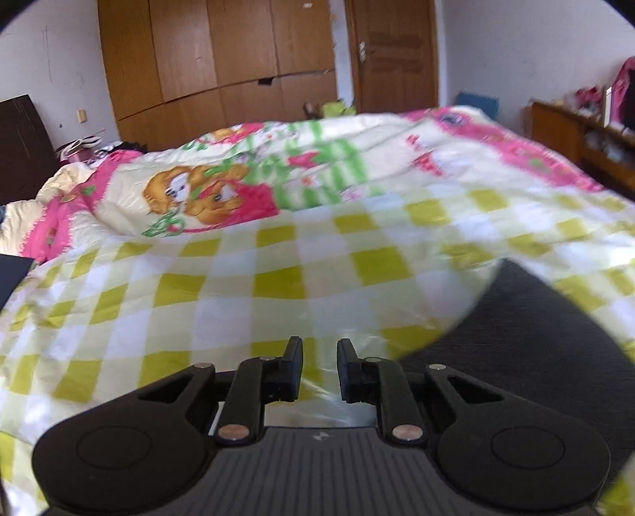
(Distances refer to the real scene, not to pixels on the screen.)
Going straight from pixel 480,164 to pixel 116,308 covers 69.3 centimeters.
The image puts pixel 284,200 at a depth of 47.1 centimeters.
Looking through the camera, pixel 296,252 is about 35.6 centimeters away.
